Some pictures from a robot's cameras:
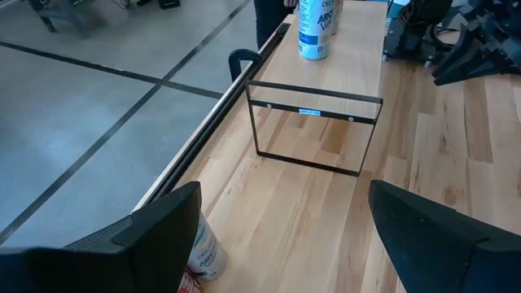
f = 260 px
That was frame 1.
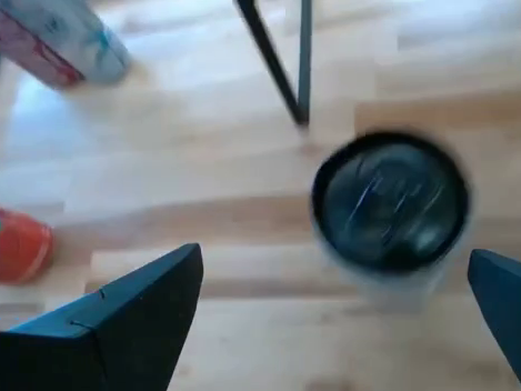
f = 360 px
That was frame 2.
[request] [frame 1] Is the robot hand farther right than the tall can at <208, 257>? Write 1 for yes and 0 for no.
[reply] 1
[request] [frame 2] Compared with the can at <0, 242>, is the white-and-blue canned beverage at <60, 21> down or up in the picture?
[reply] up
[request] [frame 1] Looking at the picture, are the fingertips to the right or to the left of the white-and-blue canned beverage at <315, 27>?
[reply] left
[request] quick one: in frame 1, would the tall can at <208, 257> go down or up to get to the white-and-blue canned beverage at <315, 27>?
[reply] up
